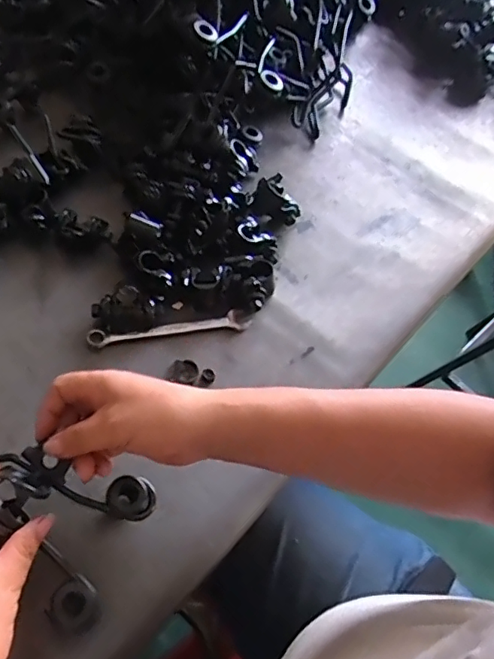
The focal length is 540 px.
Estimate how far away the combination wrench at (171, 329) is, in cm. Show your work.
Edge pixels: (86, 339), (249, 319)
Actual span across the line of sight ≈ 16.7 cm
Span in the image = sqrt((249 - 86)^2 + (339 - 319)^2) = 164 px
Distance from the camera = focal length * actual span / span in the image = 540 * 16.7 / 164 = 55.0 cm
